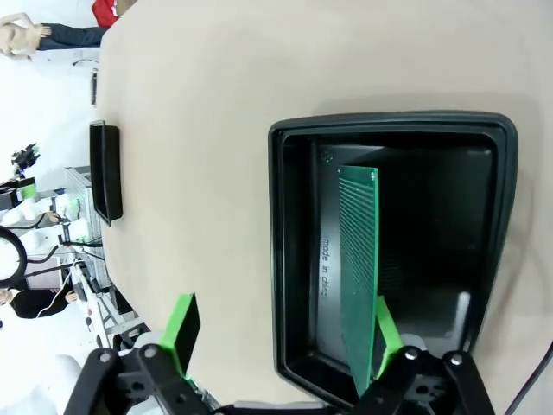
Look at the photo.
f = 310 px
point (126, 242) distance from the black tray at (295, 259): 43.7 cm
the black tray at (295, 259) distance to camera: 20.9 cm
lens-to-point (272, 174) distance: 19.2 cm
